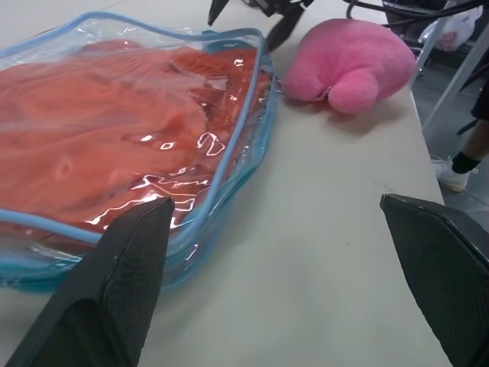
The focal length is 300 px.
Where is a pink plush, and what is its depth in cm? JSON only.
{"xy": [352, 60], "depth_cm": 24.4}
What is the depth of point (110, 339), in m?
0.059
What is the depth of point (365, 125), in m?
0.250
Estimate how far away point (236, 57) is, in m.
0.254
